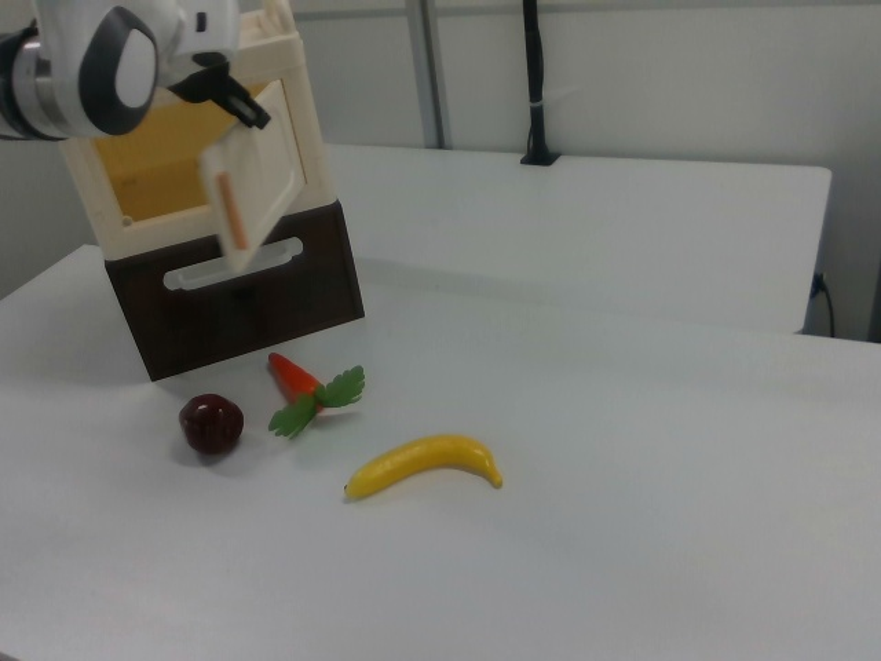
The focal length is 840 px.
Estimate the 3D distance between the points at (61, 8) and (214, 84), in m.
0.205
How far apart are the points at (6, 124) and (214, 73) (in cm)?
21.9
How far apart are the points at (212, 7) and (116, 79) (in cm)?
15.5
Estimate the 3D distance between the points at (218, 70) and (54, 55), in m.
0.201
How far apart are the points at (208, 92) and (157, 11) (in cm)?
12.0
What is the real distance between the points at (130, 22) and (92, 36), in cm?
3.9
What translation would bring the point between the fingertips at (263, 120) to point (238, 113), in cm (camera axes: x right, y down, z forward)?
-1.7, 0.7, -6.1
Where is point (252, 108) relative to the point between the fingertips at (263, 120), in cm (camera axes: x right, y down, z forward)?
1.0, 1.2, -10.5
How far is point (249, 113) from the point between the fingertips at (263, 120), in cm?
10.8
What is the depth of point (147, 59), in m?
0.778
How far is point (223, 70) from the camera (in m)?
0.916
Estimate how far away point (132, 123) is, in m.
0.784
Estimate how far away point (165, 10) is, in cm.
81.8
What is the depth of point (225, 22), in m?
0.841
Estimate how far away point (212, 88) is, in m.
0.916
